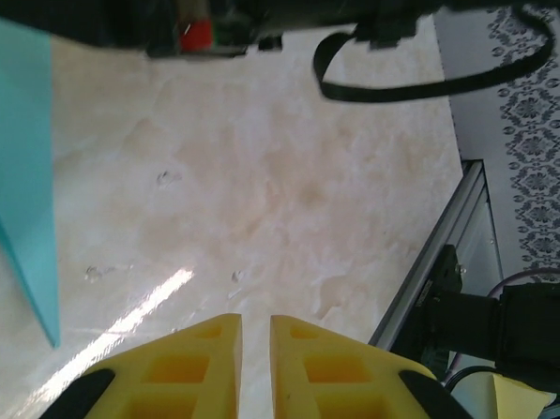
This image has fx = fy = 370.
Tell me whether the hand should shift up or down, as the wrist camera sees it, to point at the blue paper near [7, 170]. -> Up
How much further along its pointing direction must the tool tip go to reach the level of the blue paper near [7, 170] in cm? -> 5.5 cm
Which way should the end effector shift to line up with the blue paper near [7, 170], left or right? -> Left
